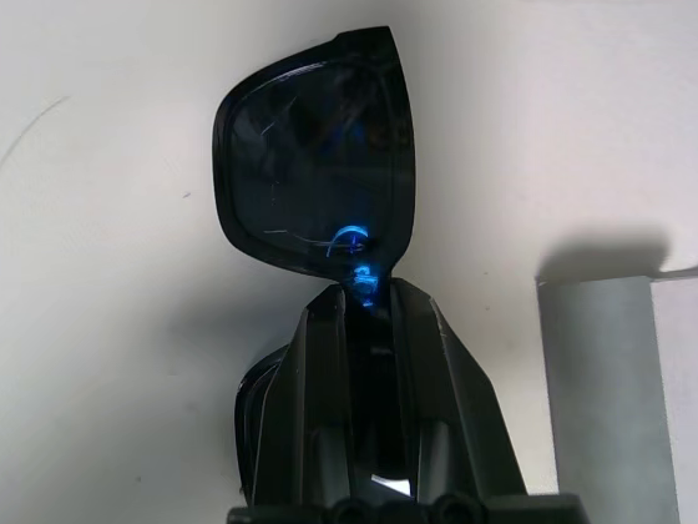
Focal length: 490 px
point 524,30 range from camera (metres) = 0.165
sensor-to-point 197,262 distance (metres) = 0.127
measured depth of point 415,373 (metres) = 0.093
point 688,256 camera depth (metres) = 0.175
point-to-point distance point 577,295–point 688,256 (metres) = 0.052
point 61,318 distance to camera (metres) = 0.118
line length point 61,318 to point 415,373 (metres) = 0.088
